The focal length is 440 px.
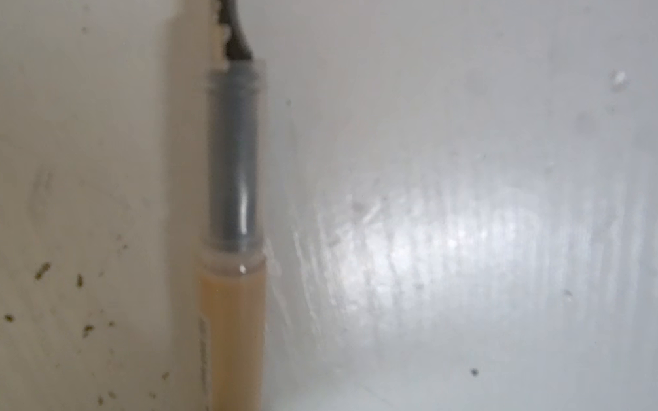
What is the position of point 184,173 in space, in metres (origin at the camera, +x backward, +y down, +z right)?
(-0.071, -0.005, -0.025)

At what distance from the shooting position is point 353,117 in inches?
2.92

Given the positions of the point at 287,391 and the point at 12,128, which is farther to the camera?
the point at 287,391

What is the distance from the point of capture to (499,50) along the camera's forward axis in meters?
0.076

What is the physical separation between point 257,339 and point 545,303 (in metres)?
0.056

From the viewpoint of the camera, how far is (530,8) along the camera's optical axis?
0.075 metres

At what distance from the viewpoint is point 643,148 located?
88mm

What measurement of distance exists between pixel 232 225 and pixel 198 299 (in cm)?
1.7

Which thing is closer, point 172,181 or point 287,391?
point 172,181

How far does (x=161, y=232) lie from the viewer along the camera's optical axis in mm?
73

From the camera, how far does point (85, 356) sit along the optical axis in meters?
0.077

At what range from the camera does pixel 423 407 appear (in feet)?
0.324

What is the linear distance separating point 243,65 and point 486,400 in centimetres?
8.2

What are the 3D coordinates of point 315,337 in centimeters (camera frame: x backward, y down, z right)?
(-8.8, 2.4, -0.3)

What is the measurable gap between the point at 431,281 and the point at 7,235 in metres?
0.078

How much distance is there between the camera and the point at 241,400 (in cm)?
8.0

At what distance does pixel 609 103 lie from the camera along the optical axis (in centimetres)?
8.4

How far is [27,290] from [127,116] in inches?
1.43

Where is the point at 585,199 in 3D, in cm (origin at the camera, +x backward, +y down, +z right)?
(-8.9, -0.1, 4.3)

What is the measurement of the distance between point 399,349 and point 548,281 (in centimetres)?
3.0
